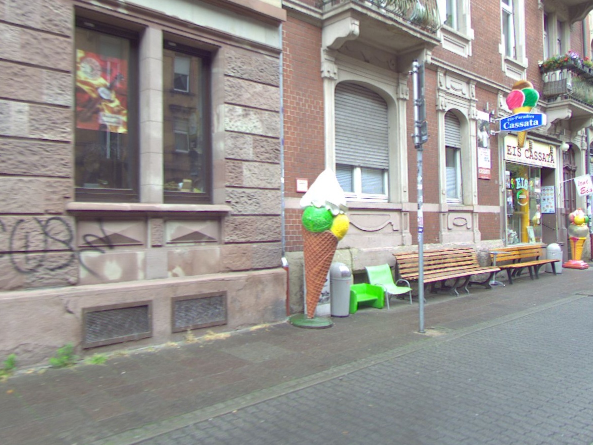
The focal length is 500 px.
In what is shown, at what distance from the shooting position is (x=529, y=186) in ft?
52.0

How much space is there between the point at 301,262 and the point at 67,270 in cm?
341

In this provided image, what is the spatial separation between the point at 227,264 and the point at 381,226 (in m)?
3.55

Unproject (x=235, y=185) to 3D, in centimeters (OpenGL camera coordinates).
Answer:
(-79, 46, -638)

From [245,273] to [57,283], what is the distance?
241 centimetres

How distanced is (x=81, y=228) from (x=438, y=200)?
734 cm

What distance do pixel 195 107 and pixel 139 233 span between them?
78.3 inches

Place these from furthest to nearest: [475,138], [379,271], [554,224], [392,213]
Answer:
[554,224], [475,138], [392,213], [379,271]

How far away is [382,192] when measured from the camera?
370 inches

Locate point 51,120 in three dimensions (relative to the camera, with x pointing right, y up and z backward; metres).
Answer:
(-2.43, 0.97, -4.68)

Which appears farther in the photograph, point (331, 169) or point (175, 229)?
point (331, 169)

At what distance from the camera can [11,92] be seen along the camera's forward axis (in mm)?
4408

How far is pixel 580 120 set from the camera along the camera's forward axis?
1601 centimetres

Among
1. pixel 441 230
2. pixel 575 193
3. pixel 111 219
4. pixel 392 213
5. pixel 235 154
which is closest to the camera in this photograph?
pixel 111 219

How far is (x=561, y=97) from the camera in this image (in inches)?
608

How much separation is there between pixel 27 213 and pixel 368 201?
5543 mm

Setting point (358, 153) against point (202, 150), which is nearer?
point (202, 150)

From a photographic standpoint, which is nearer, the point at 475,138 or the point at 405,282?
the point at 405,282

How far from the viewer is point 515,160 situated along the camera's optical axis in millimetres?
13144

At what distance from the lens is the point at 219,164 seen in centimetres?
631

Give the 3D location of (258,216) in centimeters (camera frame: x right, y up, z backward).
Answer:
(-52, 7, -664)

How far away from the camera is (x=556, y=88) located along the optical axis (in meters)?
14.4

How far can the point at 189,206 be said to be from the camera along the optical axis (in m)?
5.79
